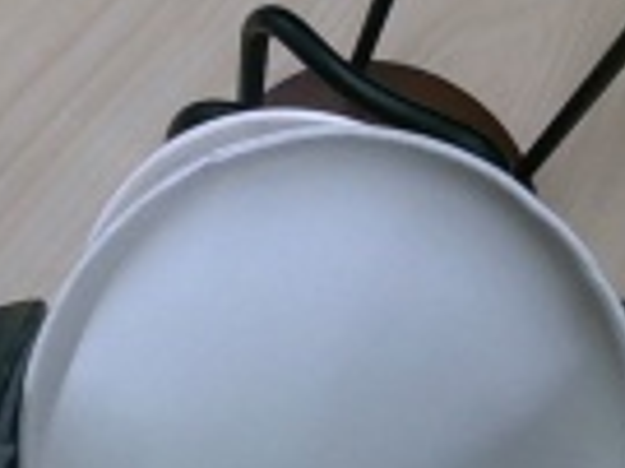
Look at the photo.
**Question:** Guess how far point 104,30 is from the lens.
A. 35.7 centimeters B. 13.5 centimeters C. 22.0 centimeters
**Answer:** A

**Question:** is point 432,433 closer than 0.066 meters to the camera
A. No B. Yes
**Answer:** A

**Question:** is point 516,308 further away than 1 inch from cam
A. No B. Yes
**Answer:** B

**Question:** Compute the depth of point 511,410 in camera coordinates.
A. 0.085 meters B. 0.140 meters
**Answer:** A

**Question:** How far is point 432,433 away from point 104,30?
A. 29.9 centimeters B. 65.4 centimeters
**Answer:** A

